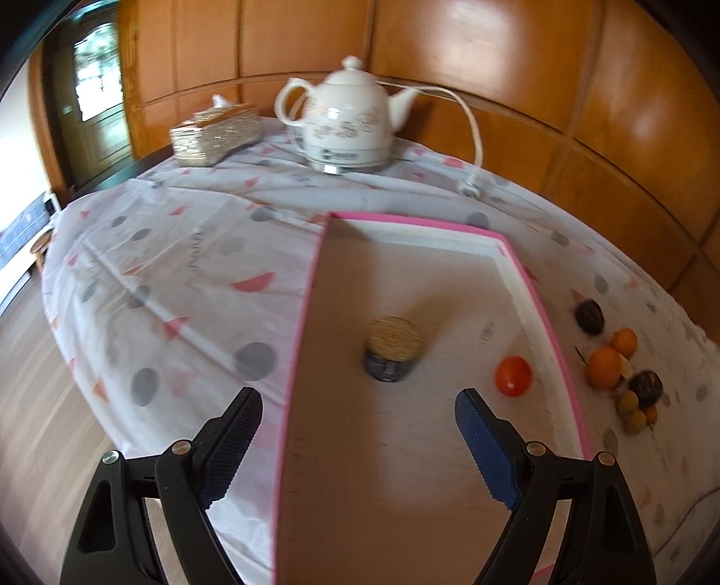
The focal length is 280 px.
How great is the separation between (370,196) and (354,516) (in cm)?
31.7

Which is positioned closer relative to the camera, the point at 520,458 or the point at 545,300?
the point at 520,458

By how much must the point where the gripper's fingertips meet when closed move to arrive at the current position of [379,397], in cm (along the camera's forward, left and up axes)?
(3.8, -1.4, -1.8)

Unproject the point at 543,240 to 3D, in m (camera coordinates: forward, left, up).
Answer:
(0.300, -0.249, 0.099)

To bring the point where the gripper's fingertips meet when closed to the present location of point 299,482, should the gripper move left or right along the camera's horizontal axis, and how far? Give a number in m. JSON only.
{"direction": "left", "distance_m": 0.032}

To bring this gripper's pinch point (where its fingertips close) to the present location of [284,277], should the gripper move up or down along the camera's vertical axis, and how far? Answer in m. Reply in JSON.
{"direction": "up", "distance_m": 0.066}

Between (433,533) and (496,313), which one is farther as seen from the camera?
(496,313)

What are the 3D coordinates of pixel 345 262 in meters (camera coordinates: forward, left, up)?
(0.245, 0.011, 0.046)

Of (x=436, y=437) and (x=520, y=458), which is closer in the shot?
(x=520, y=458)

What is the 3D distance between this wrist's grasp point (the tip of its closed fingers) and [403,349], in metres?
0.043

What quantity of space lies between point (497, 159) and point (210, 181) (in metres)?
0.490

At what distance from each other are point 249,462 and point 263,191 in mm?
323

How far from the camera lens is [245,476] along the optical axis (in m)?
0.131

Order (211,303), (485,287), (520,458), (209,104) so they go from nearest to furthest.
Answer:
1. (520,458)
2. (211,303)
3. (485,287)
4. (209,104)

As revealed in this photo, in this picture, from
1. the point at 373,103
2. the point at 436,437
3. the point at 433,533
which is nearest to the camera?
the point at 433,533

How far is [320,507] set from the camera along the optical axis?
0.400ft

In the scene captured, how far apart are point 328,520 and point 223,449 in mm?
86

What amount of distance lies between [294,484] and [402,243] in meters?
0.231

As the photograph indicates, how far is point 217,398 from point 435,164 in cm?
47.5

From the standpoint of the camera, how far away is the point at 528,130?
32.2 centimetres

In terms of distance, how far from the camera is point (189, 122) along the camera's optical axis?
362mm

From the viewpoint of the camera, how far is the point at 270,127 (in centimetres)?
52.0

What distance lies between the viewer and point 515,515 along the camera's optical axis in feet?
0.143

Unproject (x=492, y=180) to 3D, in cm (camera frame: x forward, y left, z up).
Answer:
(39.6, -23.3, 23.1)

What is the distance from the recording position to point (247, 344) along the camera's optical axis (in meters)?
0.187

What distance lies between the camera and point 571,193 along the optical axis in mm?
348

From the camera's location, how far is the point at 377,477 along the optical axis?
0.445ft
